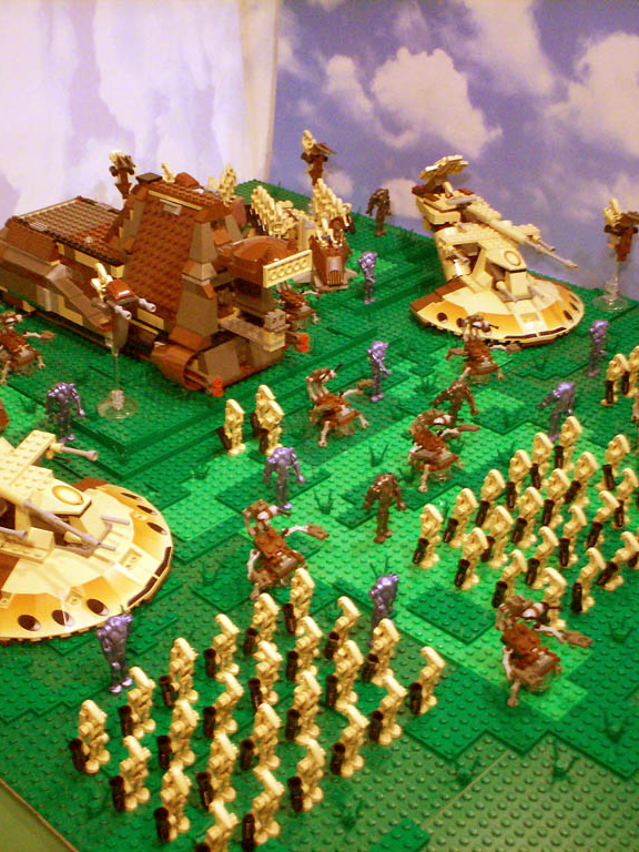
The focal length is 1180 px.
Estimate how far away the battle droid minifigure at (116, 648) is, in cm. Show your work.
Opposite edges: (114, 615), (113, 694)
Actual span ≈ 4.5 cm
Span in pixels = √((114 - 113)² + (694 - 615)²) = 79 px
Depth = focal length · actual span / span in pixels = 1180 · 4.5 / 79 = 67.2 cm
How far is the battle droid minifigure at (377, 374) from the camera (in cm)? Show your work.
Opposite edges: (377, 340), (380, 399)
Actual span ≈ 4.8 cm
Span in pixels = √((380 - 377)² + (399 - 340)²) = 59 px
Depth = focal length · actual span / span in pixels = 1180 · 4.8 / 59 = 96.0 cm
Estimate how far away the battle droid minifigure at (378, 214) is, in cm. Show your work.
Opposite edges: (377, 188), (380, 236)
Actual span ≈ 5.1 cm
Span in pixels = √((380 - 377)² + (236 - 188)²) = 48 px
Depth = focal length · actual span / span in pixels = 1180 · 5.1 / 48 = 125.4 cm
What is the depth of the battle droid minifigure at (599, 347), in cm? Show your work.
Opposite edges: (600, 319), (592, 376)
Actual span ≈ 4.9 cm
Span in pixels = √((600 - 592)² + (376 - 319)²) = 58 px
Depth = focal length · actual span / span in pixels = 1180 · 4.9 / 58 = 99.7 cm
